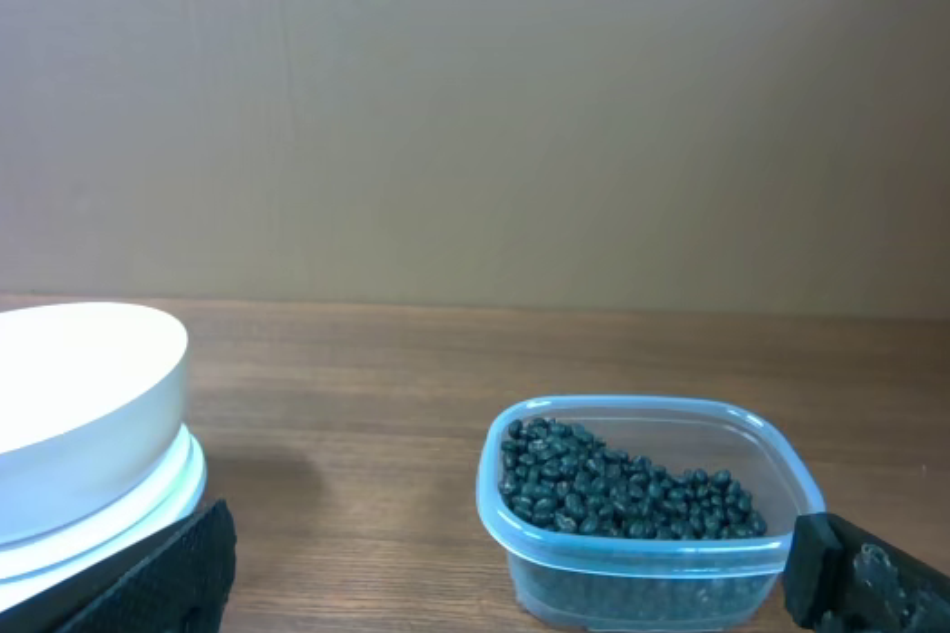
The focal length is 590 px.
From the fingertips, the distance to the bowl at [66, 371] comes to 39.2 cm.
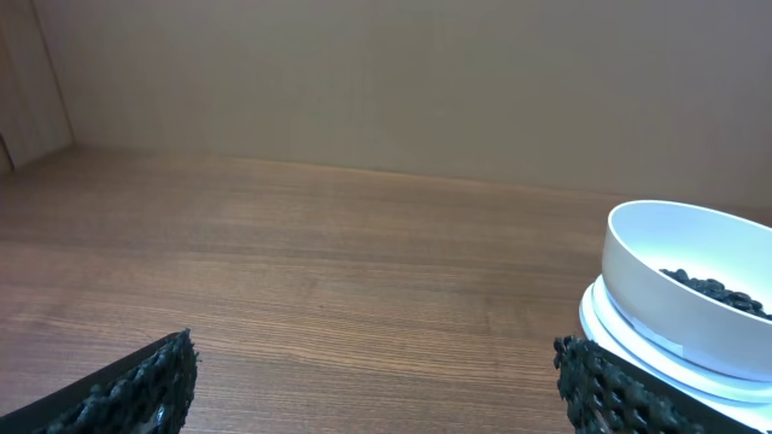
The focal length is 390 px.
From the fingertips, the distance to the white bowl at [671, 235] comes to 37.4 cm.
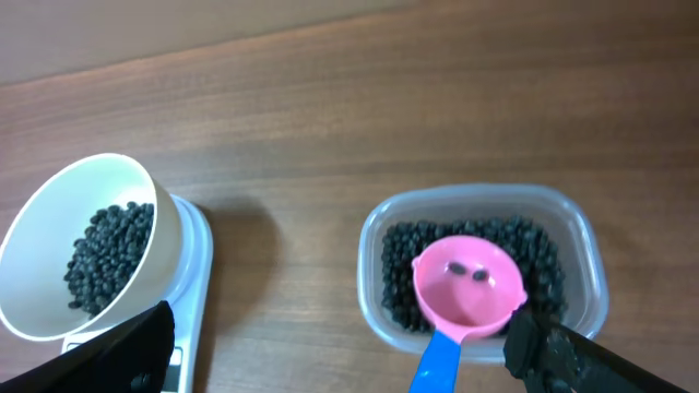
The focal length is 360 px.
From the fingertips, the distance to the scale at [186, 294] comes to 30.3 cm.
